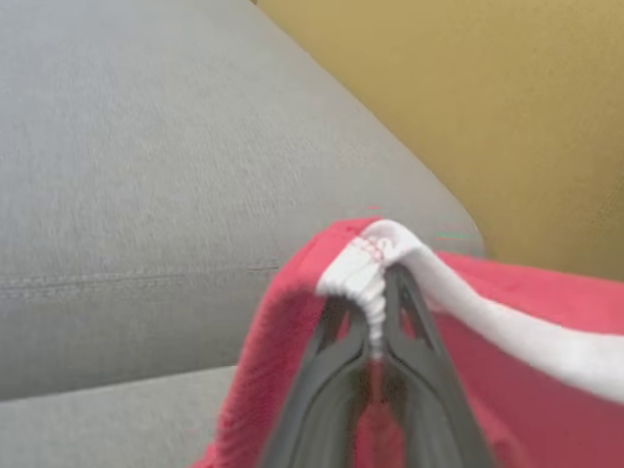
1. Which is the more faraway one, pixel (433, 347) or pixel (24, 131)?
pixel (24, 131)
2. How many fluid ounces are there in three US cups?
There are 24 US fluid ounces in three US cups.
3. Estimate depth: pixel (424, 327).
8.4 cm
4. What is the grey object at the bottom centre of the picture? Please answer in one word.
Gripper
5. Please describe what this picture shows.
A grey gripper is holding the edge of a red fabric item with white trim, in front of grey and yellow upholstered surfaces.
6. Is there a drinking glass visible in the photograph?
No, there is no drinking glass visible in the photograph.
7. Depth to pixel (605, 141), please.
44.4 cm
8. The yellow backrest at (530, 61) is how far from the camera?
51.5 cm
